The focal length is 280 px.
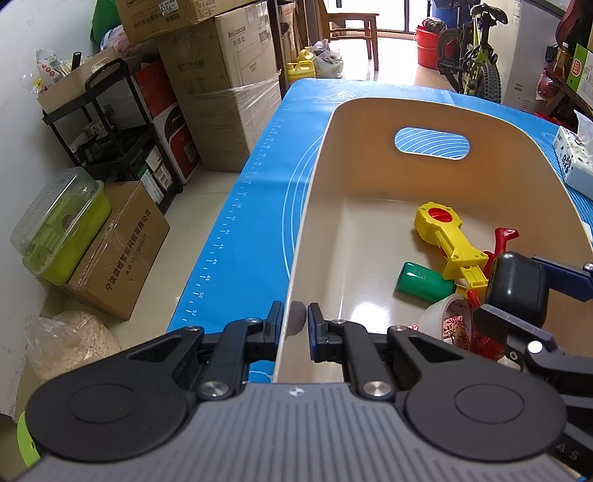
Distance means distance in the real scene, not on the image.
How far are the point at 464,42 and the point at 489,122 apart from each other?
1.320 metres

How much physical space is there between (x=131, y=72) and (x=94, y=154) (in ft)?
1.031

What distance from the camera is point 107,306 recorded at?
2.116 feet

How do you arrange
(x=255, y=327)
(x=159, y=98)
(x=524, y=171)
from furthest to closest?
1. (x=159, y=98)
2. (x=524, y=171)
3. (x=255, y=327)

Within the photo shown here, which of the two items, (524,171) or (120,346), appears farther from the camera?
(120,346)

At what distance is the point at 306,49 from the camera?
1374 mm

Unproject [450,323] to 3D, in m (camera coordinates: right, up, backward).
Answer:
(0.114, -0.060, -0.178)

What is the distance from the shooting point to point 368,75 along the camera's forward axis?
154.8cm

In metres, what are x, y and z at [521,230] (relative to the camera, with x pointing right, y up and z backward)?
(0.213, 0.012, -0.199)

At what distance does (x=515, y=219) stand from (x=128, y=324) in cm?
94.8

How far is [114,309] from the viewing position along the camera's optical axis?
0.670 meters

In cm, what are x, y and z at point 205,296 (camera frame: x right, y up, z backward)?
(-8.9, -5.1, -25.4)

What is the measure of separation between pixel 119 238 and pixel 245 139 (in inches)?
21.44

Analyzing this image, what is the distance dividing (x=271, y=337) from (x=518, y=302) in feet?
0.418

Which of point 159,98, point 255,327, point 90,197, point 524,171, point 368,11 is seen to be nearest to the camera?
point 255,327

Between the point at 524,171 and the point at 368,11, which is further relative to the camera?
the point at 368,11

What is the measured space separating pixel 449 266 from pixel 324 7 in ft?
6.264

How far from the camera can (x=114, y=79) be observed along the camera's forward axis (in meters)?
0.581

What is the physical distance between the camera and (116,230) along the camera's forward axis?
0.681 meters

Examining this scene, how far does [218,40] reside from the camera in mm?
620

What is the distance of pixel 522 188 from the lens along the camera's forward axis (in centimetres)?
19.7

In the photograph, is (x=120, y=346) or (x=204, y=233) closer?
(x=120, y=346)

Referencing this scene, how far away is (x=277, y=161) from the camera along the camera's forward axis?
361mm
